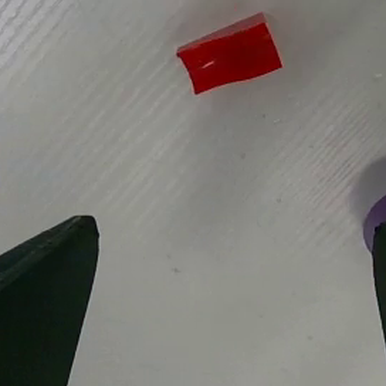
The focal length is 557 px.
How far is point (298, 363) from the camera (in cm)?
25.3
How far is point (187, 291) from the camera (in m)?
0.234
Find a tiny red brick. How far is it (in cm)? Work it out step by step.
Location: (230, 53)
Endpoints: (189, 74), (272, 39)
Apparent size = sqrt((272 - 189)^2 + (74 - 39)^2) = 90 px
Real size: about 3.1 cm
Distance from the camera = focal length * real size / apparent size = 557 * 3.1 / 90 = 19.2 cm
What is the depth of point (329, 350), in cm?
25.0
